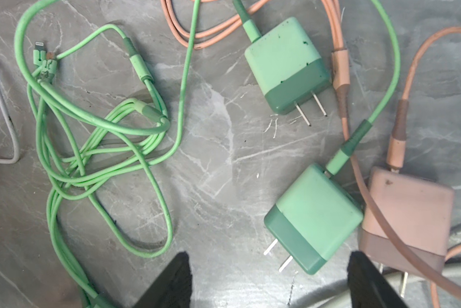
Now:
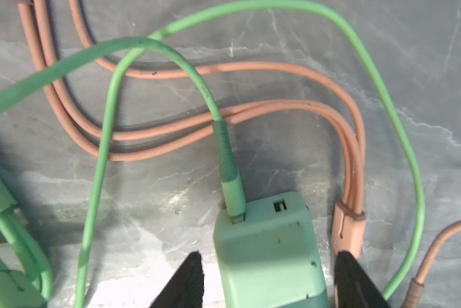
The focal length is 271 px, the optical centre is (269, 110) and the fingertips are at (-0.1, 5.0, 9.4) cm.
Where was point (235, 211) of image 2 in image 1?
[253, 37]
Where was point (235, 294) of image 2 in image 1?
[261, 76]
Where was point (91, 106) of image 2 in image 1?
[186, 23]
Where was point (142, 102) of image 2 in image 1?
[211, 15]
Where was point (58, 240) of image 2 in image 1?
[171, 100]
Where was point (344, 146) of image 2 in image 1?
[324, 3]
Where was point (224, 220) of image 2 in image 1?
[249, 44]
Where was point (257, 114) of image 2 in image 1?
out of view
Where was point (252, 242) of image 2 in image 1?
[264, 43]
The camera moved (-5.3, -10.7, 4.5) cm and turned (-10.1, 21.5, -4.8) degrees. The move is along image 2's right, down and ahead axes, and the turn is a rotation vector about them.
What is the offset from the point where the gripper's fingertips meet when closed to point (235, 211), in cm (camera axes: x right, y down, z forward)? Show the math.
In image 1: (253, 37)
Lens distortion: small
Without the rotation = (253, 37) rotated by (10.1, -21.5, 4.8) degrees = (148, -34)
Parallax in y = -34 − 211 = -245 px
Pixels from centre = -34 − 110 = -144 px
Depth = (focal length × move down − pixels from centre × move ahead) ÷ parallax = (271 × (-10.7) − (-144) × 4.5) ÷ (-245) = (-2899.7 − (-648)) ÷ (-245) = -2251.7 ÷ (-245) = 9.2 cm
Right of the camera ≈ -1.1 cm
Down from the camera ≈ 3.2 cm
From the fingertips = (right, down, depth) − fingertips = (-1.1, 3.2, 9.2) − (-0.1, 5.0, 9.4) = (-1.0, -1.8, -0.2) cm
Is that point where the fingertips would close? maybe
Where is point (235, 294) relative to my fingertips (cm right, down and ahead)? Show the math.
In image 1: (261, 76)
Lens distortion: small
Without the rotation = (261, 76) rotated by (10.1, -21.5, 4.8) degrees = (156, 15)
Parallax in y = 15 − 294 = -279 px
Pixels from centre = 15 − 110 = -95 px
Depth = (focal length × move down − pixels from centre × move ahead) ÷ parallax = (271 × (-10.7) − (-95) × 4.5) ÷ (-279) = (-2899.7 − (-427.5)) ÷ (-279) = -2472.2 ÷ (-279) = 8.9 cm
Right of the camera ≈ -1.1 cm
Down from the camera ≈ 5.7 cm
From the fingertips = (right, down, depth) − fingertips = (-1.1, 5.7, 8.9) − (-0.1, 5.0, 9.4) = (-1.0, 0.7, -0.5) cm
Is that point where the fingertips would close? yes
